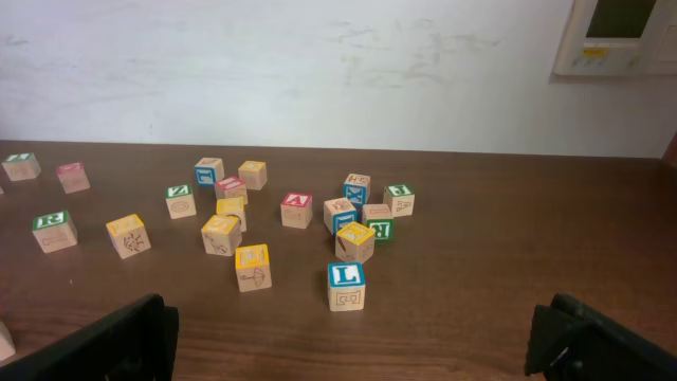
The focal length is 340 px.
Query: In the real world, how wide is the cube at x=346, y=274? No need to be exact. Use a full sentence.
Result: The cube at x=346, y=274 has a width of 3 centimetres.
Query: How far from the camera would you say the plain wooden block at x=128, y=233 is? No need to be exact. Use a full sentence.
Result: The depth of the plain wooden block at x=128, y=233 is 36 centimetres.
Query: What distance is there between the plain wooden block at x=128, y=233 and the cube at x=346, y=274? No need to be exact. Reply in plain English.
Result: Straight-line distance, the plain wooden block at x=128, y=233 to the cube at x=346, y=274: 24 centimetres.
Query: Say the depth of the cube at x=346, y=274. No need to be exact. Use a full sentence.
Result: The depth of the cube at x=346, y=274 is 30 centimetres.
